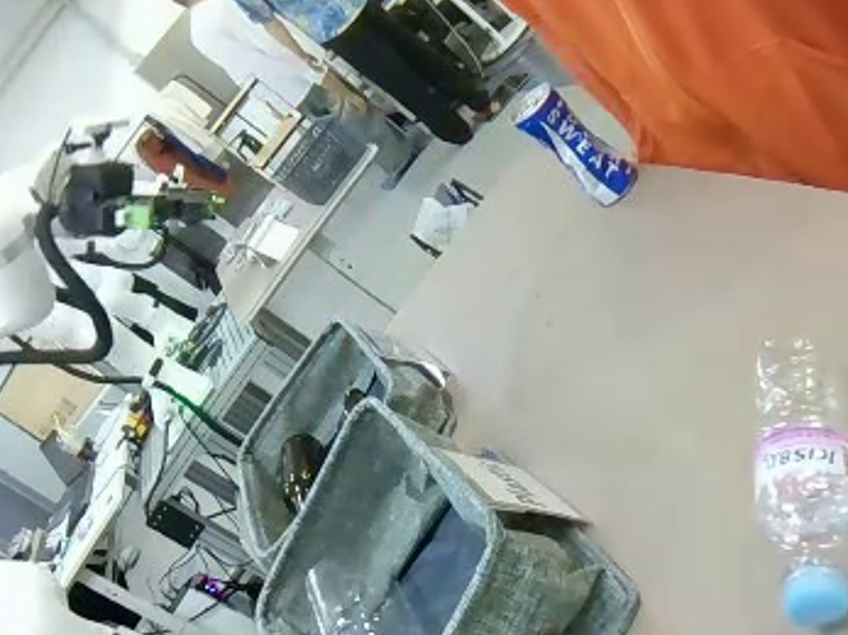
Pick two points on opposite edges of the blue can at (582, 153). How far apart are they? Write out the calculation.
Physical span ≈ 14.0 cm
Endpoints: (523, 96), (627, 196)
Span in pixels = √((627 − 523)² + (196 − 96)²) = 144 px
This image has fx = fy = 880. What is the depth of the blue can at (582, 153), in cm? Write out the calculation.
Depth = focal length × physical span ÷ span in pixels = 880 × 14.0 ÷ 144 = 85.6 cm
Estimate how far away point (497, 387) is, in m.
0.816
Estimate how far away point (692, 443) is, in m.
0.569
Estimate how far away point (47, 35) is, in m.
4.682
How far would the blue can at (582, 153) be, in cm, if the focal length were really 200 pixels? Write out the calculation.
Depth = focal length × physical span ÷ span in pixels = 200 × 14.0 ÷ 144 = 19.4 cm
